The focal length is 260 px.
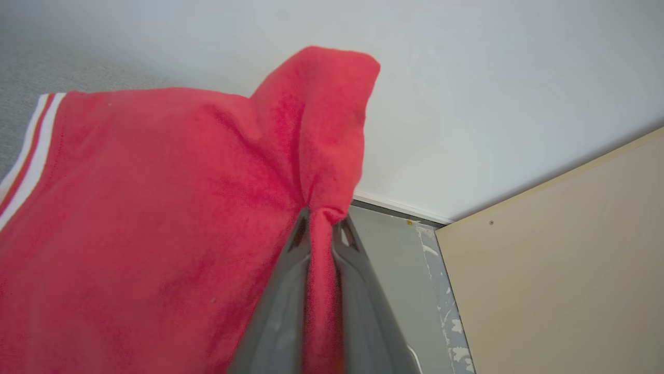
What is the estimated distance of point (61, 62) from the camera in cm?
20.9

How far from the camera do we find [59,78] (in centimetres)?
20.0

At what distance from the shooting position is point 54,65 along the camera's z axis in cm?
20.4

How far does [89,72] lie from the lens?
0.223 metres
